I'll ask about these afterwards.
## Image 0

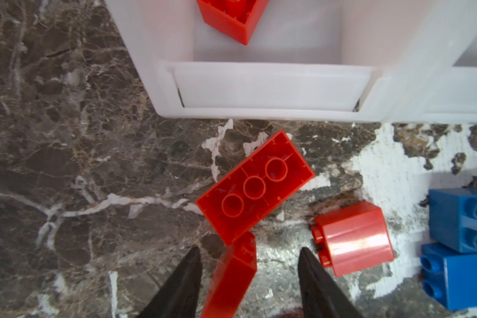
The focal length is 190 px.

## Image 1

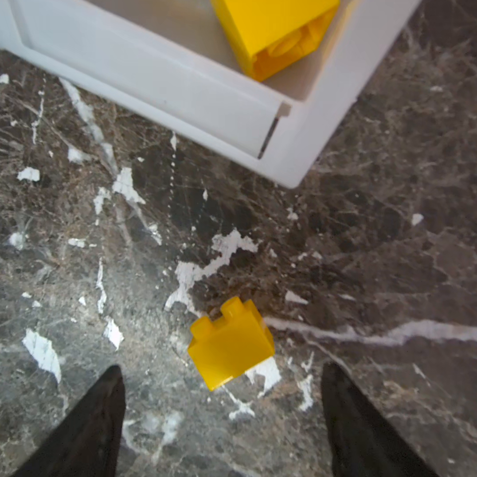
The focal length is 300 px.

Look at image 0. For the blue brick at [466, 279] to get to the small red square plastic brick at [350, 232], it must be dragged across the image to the left.
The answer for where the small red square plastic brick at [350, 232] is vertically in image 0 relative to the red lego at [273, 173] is down.
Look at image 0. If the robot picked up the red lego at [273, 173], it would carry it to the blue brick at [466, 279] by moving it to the right in the frame.
